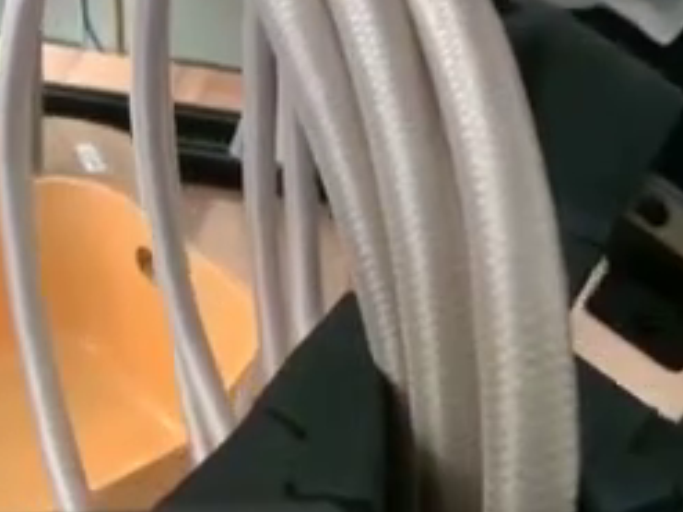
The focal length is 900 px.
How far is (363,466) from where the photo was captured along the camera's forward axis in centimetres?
6.7

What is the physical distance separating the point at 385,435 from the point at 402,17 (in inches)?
1.42

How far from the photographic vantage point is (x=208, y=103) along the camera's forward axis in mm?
630

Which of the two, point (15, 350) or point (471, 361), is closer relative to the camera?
point (471, 361)

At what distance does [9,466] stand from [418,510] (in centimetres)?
32.0

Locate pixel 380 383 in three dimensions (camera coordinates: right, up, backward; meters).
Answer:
(0.003, -0.011, -0.081)

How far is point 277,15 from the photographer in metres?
0.081

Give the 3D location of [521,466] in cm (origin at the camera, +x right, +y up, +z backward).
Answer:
(1.3, -1.6, -6.8)

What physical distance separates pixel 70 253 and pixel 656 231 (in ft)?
1.011

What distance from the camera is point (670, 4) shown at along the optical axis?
86 millimetres

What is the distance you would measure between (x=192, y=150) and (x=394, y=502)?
0.519 m

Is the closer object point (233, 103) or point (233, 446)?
point (233, 446)

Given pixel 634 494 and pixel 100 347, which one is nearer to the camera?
pixel 634 494

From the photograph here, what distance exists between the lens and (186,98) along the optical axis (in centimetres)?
63.5

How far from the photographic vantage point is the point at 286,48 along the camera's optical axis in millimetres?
81

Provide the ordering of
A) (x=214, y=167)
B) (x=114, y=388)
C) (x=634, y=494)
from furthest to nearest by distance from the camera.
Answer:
(x=214, y=167) > (x=114, y=388) > (x=634, y=494)

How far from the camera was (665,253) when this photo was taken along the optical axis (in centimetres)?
15.5

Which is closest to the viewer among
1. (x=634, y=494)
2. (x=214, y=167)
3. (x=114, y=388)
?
(x=634, y=494)

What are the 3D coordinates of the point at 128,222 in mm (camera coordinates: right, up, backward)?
(-91, 15, -384)

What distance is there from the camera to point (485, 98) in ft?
0.242

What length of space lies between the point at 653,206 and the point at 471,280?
0.293 feet

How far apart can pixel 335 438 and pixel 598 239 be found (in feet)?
0.236

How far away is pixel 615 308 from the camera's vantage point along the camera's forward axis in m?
0.172
